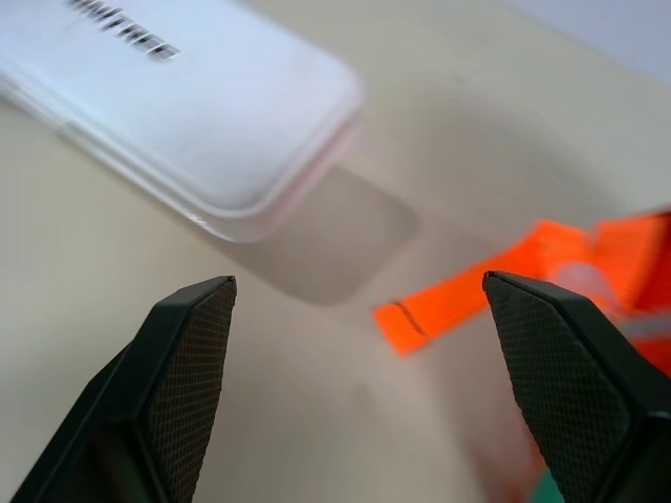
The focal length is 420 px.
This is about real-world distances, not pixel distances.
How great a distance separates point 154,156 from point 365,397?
4.82 inches

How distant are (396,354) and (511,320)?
0.350ft

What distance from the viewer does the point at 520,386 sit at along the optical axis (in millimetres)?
85

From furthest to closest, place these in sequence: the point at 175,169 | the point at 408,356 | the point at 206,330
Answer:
the point at 408,356 → the point at 175,169 → the point at 206,330

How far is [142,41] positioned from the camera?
163mm

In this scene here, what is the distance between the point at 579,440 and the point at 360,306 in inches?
5.58

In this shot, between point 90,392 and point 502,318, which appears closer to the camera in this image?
point 90,392

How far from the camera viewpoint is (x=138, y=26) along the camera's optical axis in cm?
16.7

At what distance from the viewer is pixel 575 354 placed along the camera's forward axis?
6.6 centimetres

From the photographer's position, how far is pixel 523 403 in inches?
3.29

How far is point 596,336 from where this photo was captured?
0.214 feet

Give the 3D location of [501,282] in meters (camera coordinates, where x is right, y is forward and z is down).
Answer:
(0.040, 0.095, 0.007)

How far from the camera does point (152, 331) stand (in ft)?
0.225

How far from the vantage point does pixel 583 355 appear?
64 millimetres

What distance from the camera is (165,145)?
14.0 cm

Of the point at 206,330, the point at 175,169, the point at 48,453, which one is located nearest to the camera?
the point at 48,453

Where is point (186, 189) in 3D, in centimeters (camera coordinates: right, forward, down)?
(-4.7, 13.5, -2.0)

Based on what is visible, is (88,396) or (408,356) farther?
(408,356)

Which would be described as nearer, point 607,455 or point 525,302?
point 607,455

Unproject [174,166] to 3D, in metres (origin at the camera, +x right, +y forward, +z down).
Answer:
(-0.052, 0.136, -0.028)

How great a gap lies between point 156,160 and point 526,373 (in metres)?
0.125

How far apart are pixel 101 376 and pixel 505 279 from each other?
0.084 m

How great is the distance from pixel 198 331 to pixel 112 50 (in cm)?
13.9
